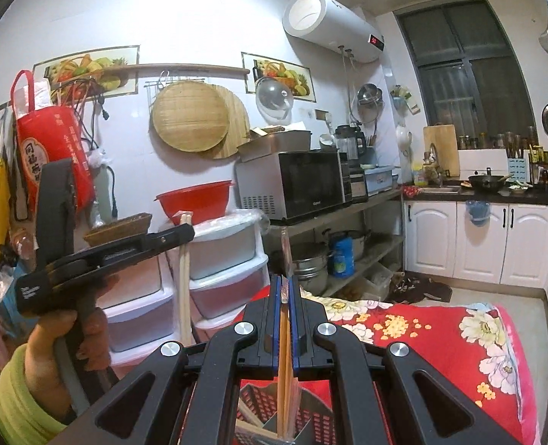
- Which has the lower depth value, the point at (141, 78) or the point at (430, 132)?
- The point at (141, 78)
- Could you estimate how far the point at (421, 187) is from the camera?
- 159 cm
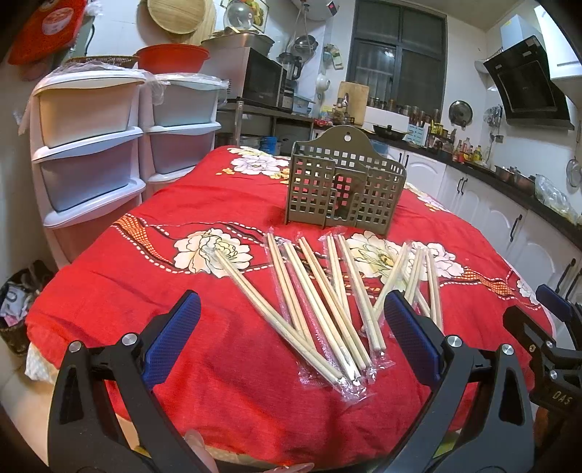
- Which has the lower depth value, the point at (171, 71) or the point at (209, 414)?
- The point at (209, 414)
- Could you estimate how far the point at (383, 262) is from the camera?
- 28 cm
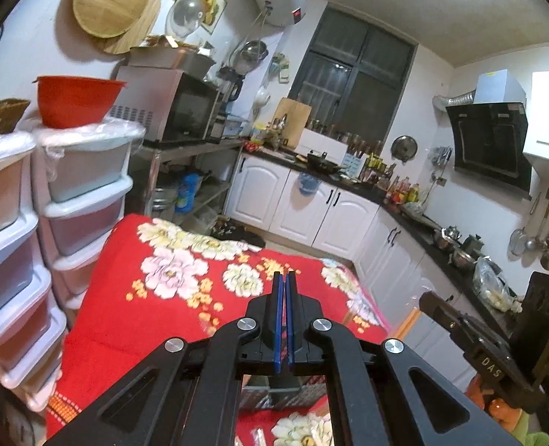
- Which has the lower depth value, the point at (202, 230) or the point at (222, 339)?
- The point at (222, 339)
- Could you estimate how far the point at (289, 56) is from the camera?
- 188 cm
